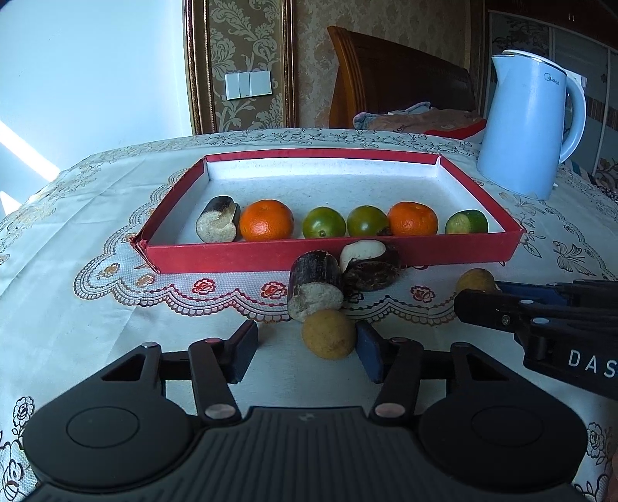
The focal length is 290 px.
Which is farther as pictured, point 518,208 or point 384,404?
point 518,208

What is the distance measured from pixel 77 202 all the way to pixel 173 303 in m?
0.326

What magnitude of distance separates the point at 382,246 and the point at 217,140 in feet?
1.606

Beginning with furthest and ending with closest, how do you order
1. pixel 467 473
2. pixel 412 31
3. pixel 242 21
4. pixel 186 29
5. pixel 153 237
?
pixel 412 31, pixel 242 21, pixel 186 29, pixel 153 237, pixel 467 473

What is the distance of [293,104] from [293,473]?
1.146m

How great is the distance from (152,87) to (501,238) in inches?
36.80

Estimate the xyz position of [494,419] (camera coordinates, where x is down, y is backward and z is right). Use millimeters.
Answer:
(37, -47, 43)

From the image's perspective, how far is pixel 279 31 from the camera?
2.625 feet

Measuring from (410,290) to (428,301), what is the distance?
0.63 inches

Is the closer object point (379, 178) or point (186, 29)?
point (379, 178)

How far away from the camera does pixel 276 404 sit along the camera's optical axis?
0.440ft

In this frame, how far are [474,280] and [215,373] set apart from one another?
15.0cm

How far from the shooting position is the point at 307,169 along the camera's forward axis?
1.164 ft

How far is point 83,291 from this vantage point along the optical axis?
194mm

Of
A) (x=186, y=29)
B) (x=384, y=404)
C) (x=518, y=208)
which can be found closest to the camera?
(x=384, y=404)

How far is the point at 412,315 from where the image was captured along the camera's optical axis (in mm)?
181

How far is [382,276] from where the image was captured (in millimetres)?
185

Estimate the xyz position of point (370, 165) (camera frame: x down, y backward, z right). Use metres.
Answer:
(-0.118, -0.355, 0.084)

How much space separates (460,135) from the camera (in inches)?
46.72

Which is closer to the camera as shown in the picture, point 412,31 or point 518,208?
point 518,208

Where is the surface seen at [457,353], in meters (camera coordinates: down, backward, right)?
(0.033, -0.084, 0.051)

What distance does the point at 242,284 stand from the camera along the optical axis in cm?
20.5

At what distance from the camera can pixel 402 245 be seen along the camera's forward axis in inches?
7.82
